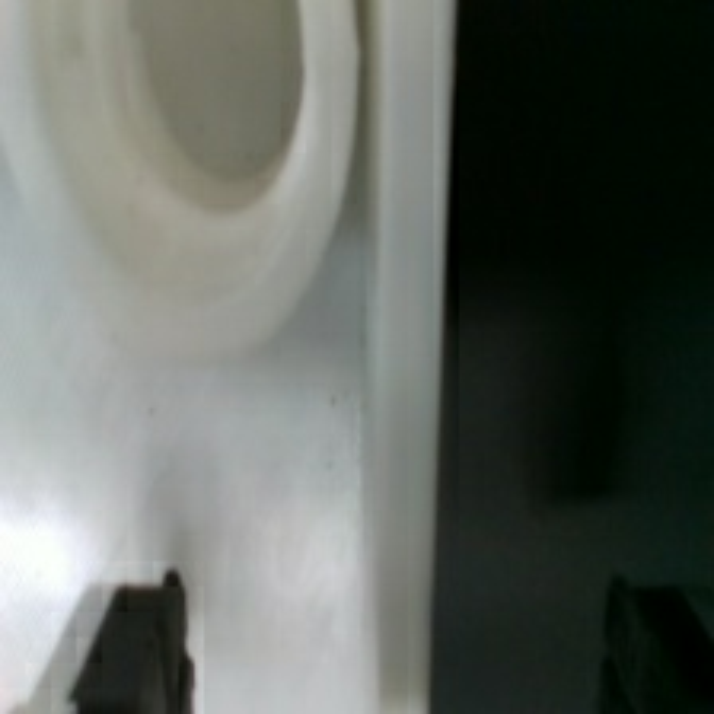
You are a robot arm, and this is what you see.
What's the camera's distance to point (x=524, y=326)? 75 mm
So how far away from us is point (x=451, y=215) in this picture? 71 mm
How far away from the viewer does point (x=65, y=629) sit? 90 mm
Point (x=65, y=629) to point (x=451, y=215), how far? 78 mm
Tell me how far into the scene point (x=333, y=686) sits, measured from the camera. 94 mm
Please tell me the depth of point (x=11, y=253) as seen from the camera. 75 mm
